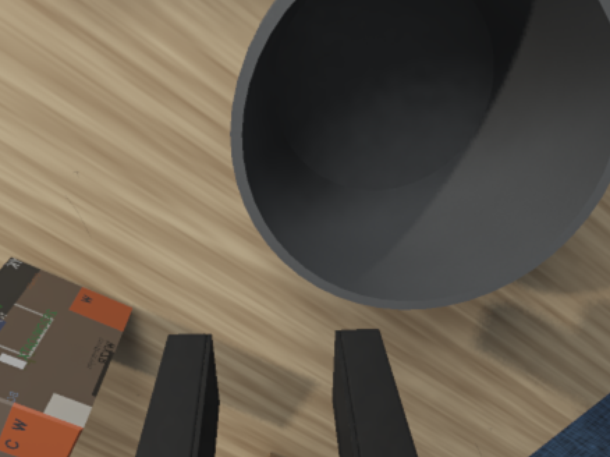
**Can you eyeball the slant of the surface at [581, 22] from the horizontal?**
About 89°.

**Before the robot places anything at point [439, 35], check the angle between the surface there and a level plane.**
About 0°.

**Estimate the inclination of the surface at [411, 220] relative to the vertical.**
About 8°.

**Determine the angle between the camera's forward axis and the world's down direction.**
About 24°.

